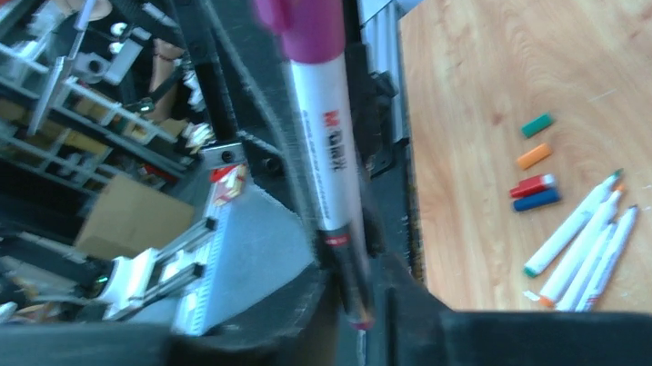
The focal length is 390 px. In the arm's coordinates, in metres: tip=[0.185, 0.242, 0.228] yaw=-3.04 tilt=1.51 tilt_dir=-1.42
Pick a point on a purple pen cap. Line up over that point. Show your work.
Purple pen cap: at (301, 16)
Where the gripper would land: (555, 364)
Error right in the image ≈ 0.056 m (measured in the arm's xy plane; from this camera angle, the point appears left of the landing spot)
Error up in the image ≈ -0.004 m
Image right, in the arm's axes = (cos(yaw), sin(yaw)) = (cos(-3.04), sin(-3.04)) = (-0.995, -0.101)
Image up, in the arm's axes = (-sin(yaw), cos(yaw)) = (0.101, -0.995)
Move = error right × image right + error up × image up = 0.056 × (-0.995, -0.101) + (-0.004) × (0.101, -0.995) = (-0.056, -0.002) m
Goal = tip + move = (0.185, 0.242) + (-0.056, -0.002) = (0.129, 0.240) m
Length of the move = √((-0.056)² + (-0.002)²) = 0.056 m
Lined up already (within 0.02 m)? 0.056 ≥ 0.02, so no
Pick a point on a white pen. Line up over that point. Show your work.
White pen: at (552, 247)
Where the gripper would land: (555, 364)
Error right in the image ≈ 0.024 m
Error up in the image ≈ 0.086 m
Image right, in the arm's axes = (cos(yaw), sin(yaw)) = (cos(-3.04), sin(-3.04)) = (-0.995, -0.101)
Image up, in the arm's axes = (-sin(yaw), cos(yaw)) = (0.101, -0.995)
Move = error right × image right + error up × image up = 0.024 × (-0.995, -0.101) + 0.086 × (0.101, -0.995) = (-0.015, -0.088) m
Goal = tip + move = (0.185, 0.242) + (-0.015, -0.088) = (0.170, 0.154) m
Length of the move = √((-0.015)² + (-0.088)²) = 0.089 m
Lined up already (within 0.02 m)? 0.089 ≥ 0.02, so no
